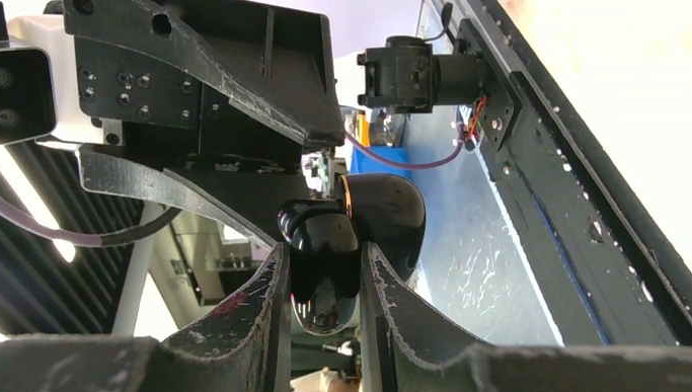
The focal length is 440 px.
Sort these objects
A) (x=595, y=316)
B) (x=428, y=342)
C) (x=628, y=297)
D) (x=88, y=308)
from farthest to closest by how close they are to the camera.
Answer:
(x=88, y=308), (x=595, y=316), (x=628, y=297), (x=428, y=342)

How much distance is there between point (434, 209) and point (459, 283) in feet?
0.51

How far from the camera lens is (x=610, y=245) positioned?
0.34 m

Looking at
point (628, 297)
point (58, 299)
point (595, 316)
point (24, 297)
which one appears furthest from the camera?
point (58, 299)

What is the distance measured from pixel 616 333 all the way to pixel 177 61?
359 millimetres

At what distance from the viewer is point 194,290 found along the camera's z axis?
4.79 m

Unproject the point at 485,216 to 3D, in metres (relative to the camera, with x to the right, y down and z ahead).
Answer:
(0.177, 0.025, 0.555)

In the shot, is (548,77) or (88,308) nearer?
(548,77)

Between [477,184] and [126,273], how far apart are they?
4512 mm

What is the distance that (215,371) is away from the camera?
0.04 m

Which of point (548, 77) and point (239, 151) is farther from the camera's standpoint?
point (548, 77)

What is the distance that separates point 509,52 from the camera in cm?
48.9

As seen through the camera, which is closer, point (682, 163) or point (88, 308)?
point (682, 163)

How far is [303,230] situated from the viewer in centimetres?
13.6

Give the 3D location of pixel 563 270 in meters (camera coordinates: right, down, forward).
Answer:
(0.196, 0.067, 0.394)

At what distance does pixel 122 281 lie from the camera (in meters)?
4.25

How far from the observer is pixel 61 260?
10.794 ft

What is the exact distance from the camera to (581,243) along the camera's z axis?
1.230 feet

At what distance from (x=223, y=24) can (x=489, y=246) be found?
1.506 feet

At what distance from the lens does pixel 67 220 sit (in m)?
3.32

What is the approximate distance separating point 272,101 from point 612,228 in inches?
12.31

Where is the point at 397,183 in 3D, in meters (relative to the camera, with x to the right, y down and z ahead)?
(0.017, -0.004, 0.149)

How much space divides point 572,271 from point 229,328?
0.38m
